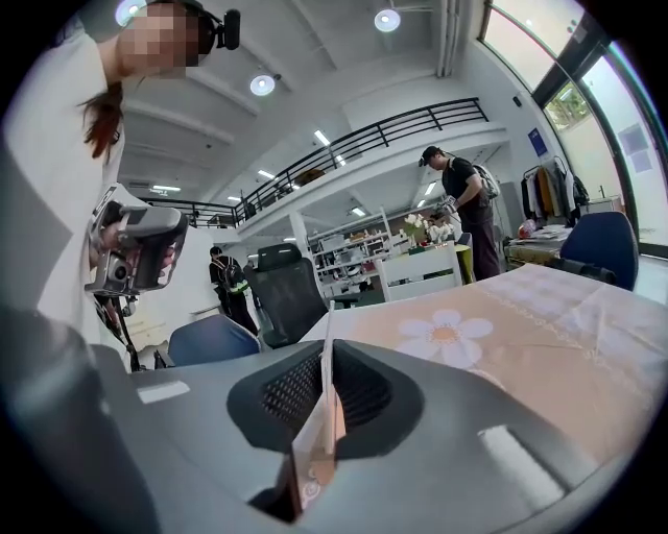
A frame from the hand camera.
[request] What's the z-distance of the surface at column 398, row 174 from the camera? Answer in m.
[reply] 3.357 m from the camera.
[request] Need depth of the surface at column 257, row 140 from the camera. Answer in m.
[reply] It's about 4.096 m away.
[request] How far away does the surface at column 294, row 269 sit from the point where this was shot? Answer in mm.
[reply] The camera is 1193 mm from the surface at column 294, row 269.
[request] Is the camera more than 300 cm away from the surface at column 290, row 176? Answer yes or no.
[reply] yes
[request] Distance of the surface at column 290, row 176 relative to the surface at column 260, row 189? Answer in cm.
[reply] Straight line: 105.4 cm.
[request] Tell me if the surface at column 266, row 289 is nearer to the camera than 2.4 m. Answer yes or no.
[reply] yes
